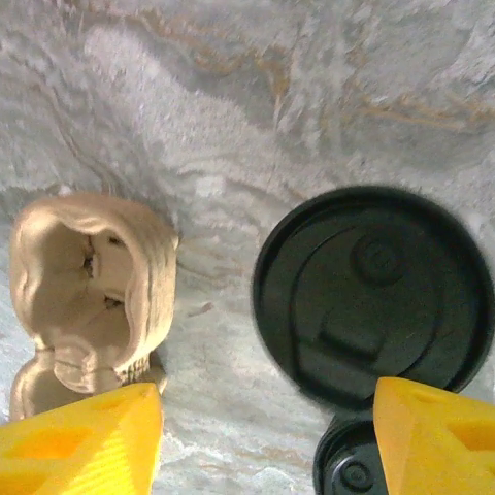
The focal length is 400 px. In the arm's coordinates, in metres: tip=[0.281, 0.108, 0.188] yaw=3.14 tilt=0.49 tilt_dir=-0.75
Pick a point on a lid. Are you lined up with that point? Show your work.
Lid: at (372, 288)
Where the gripper would land: (322, 330)
Offset right in the picture: about 0.017 m
Offset up in the picture: about 0.016 m
Picture right, in the arm's axes = (cos(yaw), sin(yaw)) = (cos(3.14), sin(3.14)) = (-1.000, 0.002)
Picture up, in the arm's axes = (-sin(yaw), cos(yaw)) = (-0.002, -1.000)
Move = offset right * picture right + offset up * picture up = 0.017 * (-1.000, 0.002) + 0.016 * (-0.002, -1.000) = (-0.017, -0.016) m
Target = tip + move = (0.281, 0.108) + (-0.017, -0.016) = (0.264, 0.092) m
Length of the move = sqrt((-0.017)^2 + (-0.016)^2) = 0.023 m
Lined up (within 0.02 m)? 0.023 >= 0.02, so no
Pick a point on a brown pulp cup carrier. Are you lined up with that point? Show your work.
Brown pulp cup carrier: at (93, 257)
Where the gripper would land: (322, 330)
Offset right in the picture: about -0.186 m
Offset up in the picture: about 0.009 m
Picture right, in the arm's axes = (cos(yaw), sin(yaw)) = (cos(3.14), sin(3.14)) = (-1.000, 0.002)
Picture up, in the arm's axes = (-sin(yaw), cos(yaw)) = (-0.002, -1.000)
Move = offset right * picture right + offset up * picture up = -0.186 * (-1.000, 0.002) + 0.009 * (-0.002, -1.000) = (0.186, -0.009) m
Target = tip + move = (0.281, 0.108) + (0.186, -0.009) = (0.467, 0.099) m
Length of the move = sqrt(0.186^2 + (-0.009)^2) = 0.186 m
Lined up (within 0.02 m)? 0.186 >= 0.02, so no
